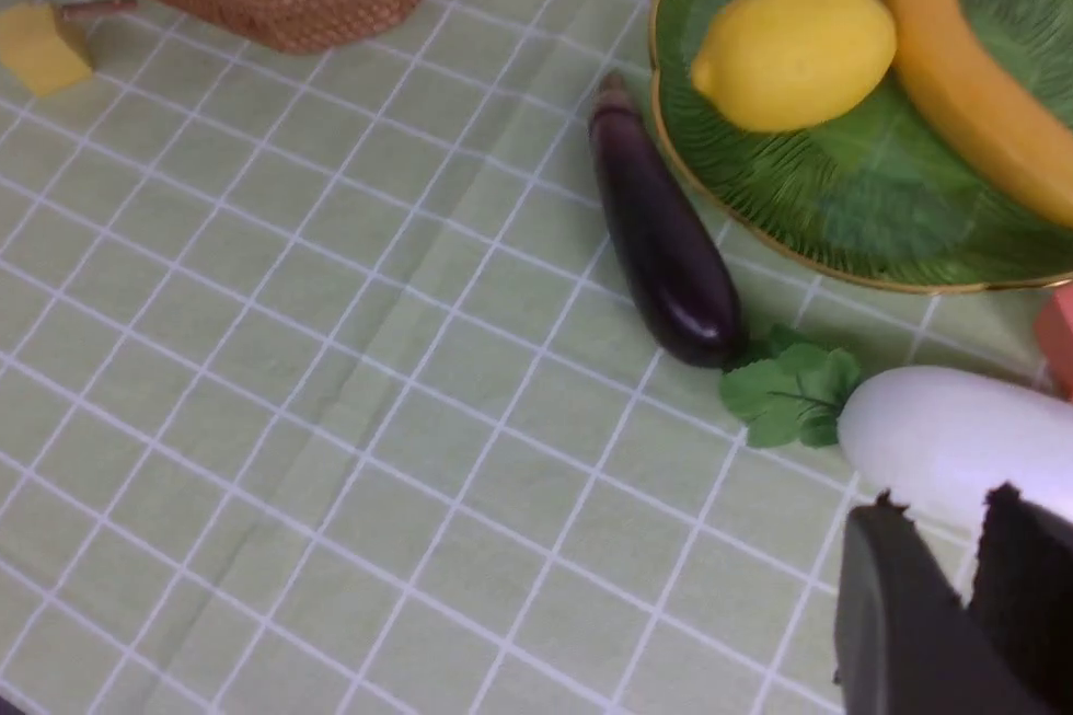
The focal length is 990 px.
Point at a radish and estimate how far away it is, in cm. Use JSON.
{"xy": [1015, 464], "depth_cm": 35.2}
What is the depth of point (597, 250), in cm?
46.6
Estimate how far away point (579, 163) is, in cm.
48.6
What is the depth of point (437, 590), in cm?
41.6
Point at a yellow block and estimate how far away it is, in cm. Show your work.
Location: (41, 47)
Endpoints: (2, 63), (82, 28)
Apparent size = √((82 − 2)² + (63 − 28)²) = 87 px
True size ≈ 4.6 cm
Distance = focal length × true size / apparent size = 990 × 4.6 / 87 = 52.3 cm
